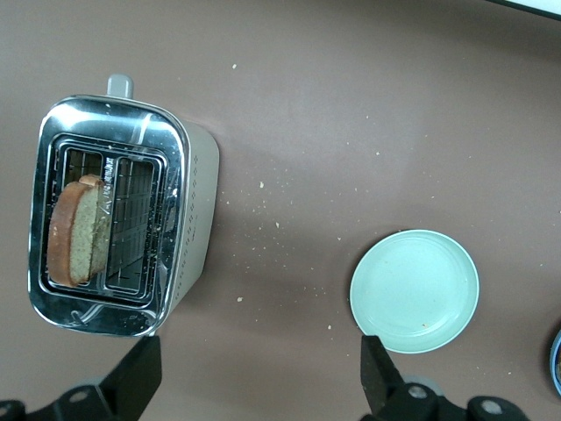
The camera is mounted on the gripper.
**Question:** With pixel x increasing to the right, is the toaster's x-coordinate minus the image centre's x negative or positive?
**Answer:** negative

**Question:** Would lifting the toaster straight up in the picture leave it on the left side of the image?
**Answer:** yes

